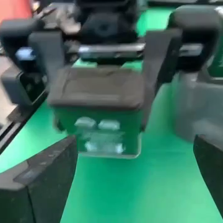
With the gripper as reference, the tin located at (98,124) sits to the left.
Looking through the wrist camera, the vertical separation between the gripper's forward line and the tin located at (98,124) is 0.5cm up.
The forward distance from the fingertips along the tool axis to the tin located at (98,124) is 1.7cm.
